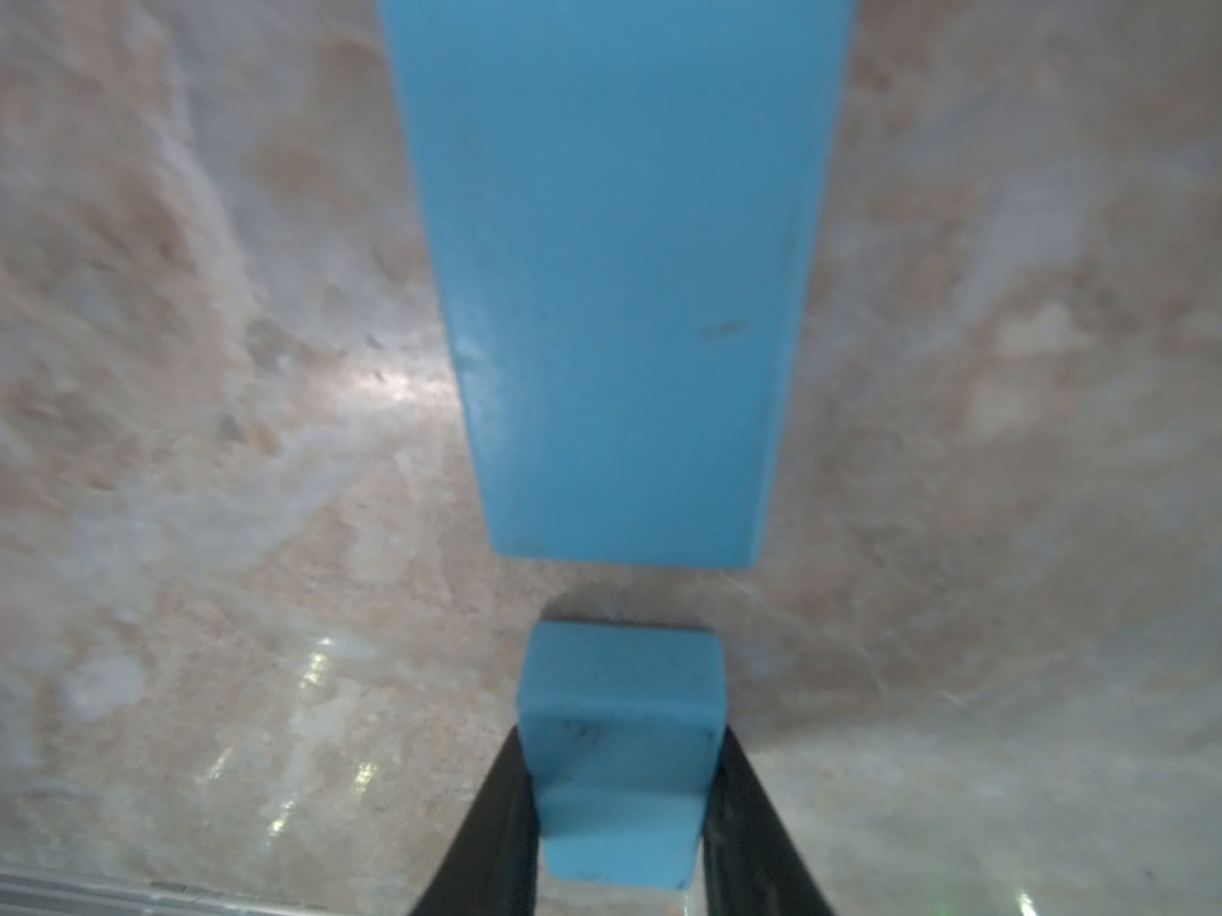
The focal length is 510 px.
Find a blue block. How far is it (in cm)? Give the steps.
Pixel: (623, 694)
Edge pixels: (522, 747), (716, 762)
Size in the image = √((716 - 522)² + (762 - 747)²) = 195 px
Actual size ≈ 2.9 cm
Depth = focal length × actual size / size in the image = 510 × 2.9 / 195 = 7.6 cm
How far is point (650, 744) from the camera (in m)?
0.075
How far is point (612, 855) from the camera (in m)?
0.089
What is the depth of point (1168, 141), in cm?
4.4
